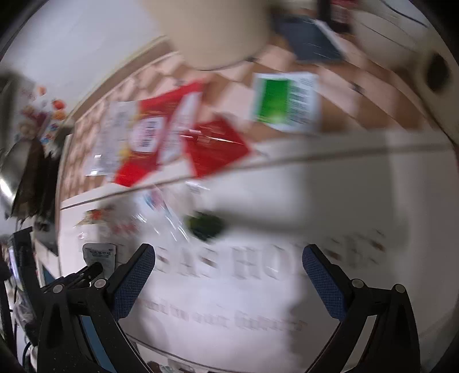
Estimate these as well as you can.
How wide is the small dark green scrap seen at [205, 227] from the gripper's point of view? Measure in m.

My estimate is 0.030 meters.

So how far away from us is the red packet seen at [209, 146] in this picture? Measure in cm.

18.2 centimeters from the camera.

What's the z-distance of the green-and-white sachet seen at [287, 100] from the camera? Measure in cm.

About 16.2 centimeters.

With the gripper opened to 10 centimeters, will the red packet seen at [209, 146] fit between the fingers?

yes

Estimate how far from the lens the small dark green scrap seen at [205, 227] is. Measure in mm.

Depth: 167 millimeters.

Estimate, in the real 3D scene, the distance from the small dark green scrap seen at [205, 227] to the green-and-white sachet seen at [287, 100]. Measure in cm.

Roughly 15.5 centimeters.

